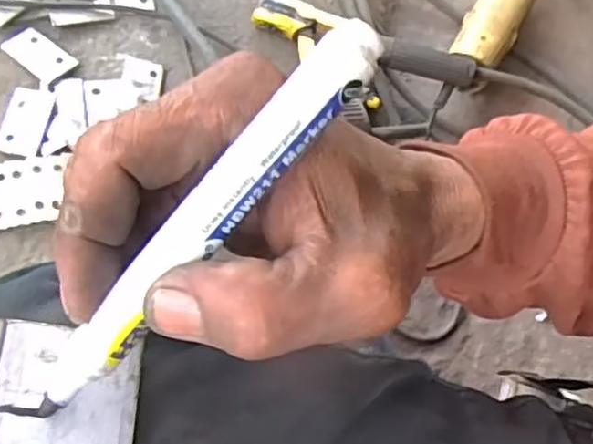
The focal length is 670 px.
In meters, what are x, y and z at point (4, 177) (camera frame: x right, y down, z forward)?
(-0.266, -0.041, 0.613)

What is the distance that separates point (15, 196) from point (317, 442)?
475 millimetres

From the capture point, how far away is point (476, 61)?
75.3 cm

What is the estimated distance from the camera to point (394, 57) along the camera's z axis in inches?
29.22

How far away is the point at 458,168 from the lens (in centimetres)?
23.0

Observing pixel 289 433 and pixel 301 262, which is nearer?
pixel 301 262

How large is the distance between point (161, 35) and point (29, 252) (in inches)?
11.09

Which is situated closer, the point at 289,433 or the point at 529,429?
the point at 289,433

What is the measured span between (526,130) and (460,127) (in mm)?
580

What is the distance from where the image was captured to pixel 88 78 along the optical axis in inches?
26.84

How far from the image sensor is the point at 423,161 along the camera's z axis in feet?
0.729

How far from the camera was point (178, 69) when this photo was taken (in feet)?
2.324

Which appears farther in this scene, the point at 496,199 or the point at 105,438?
the point at 496,199

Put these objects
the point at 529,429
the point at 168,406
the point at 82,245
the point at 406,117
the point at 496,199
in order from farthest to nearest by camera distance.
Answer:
the point at 406,117, the point at 529,429, the point at 496,199, the point at 168,406, the point at 82,245

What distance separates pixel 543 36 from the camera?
35.44 inches

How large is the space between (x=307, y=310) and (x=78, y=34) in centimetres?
63.2

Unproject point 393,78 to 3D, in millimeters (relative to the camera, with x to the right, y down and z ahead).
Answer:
(116, -170, 809)

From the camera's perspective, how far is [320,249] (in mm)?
171

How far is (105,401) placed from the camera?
0.630ft

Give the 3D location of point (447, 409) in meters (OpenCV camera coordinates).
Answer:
(0.060, 0.075, 0.266)

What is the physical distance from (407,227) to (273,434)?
7.8cm

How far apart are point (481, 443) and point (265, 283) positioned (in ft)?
0.454

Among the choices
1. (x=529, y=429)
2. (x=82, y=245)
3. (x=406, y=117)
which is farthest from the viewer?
(x=406, y=117)
